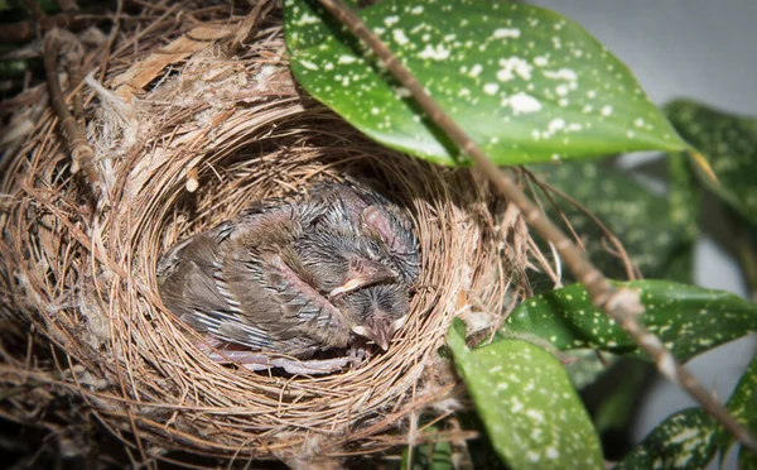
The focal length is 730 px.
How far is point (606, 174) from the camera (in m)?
0.195
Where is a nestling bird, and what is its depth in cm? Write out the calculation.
Position in the image: (295, 273)
Edges: (159, 288), (416, 260)
Size in the image = √((416 - 159)² + (288 - 260)²) = 259 px
Physical size ≈ 6.1 cm
Depth = focal length · physical size / size in the image = 730 · 6.1 / 259 = 17.2 cm
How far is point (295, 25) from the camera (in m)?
0.141
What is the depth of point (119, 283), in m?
0.147
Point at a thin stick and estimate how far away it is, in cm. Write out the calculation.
Position in the image: (64, 114)
Edges: (46, 34), (95, 193)
Size in the image = √((95 - 46)² + (193 - 34)²) = 166 px
Physical size ≈ 3.3 cm
Depth = focal length · physical size / size in the image = 730 · 3.3 / 166 = 14.5 cm
